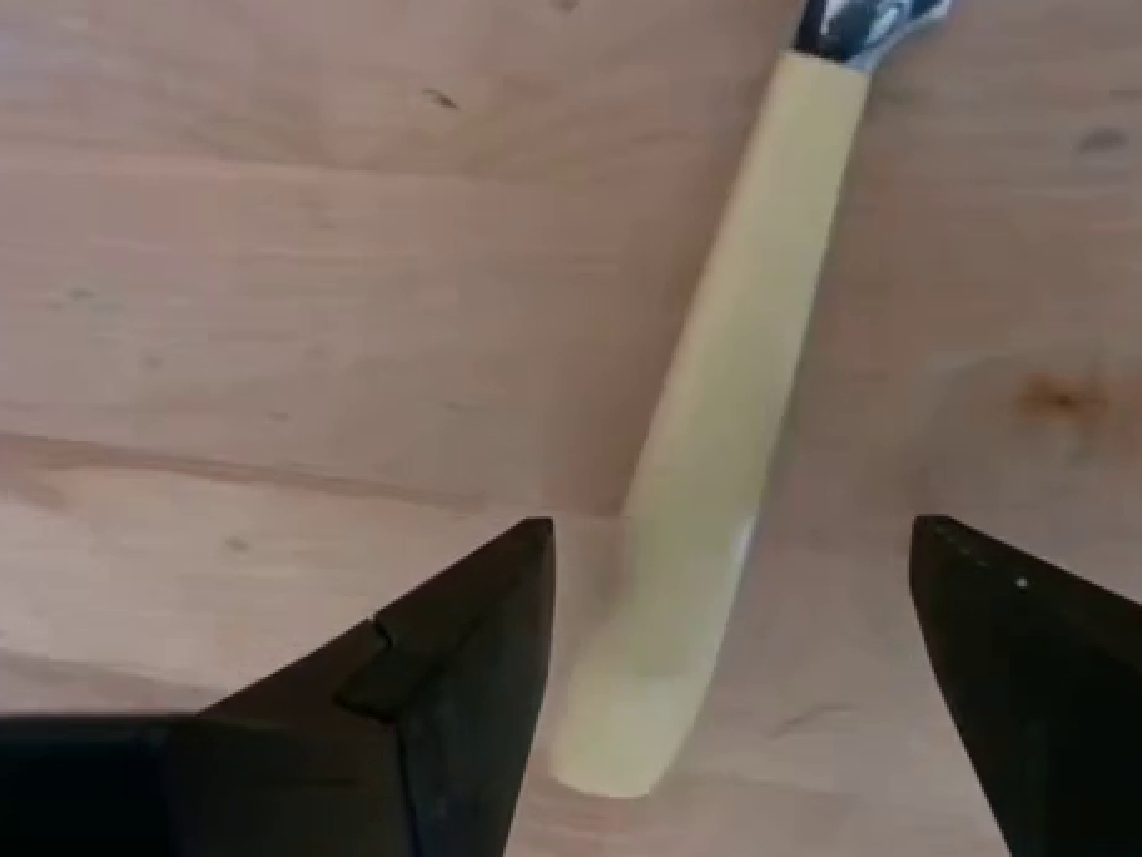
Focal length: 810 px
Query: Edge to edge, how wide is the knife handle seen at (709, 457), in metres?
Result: 0.017 m
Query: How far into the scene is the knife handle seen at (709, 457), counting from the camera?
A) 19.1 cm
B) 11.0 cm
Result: B)
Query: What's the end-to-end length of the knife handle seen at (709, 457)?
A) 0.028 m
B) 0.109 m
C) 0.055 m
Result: B)
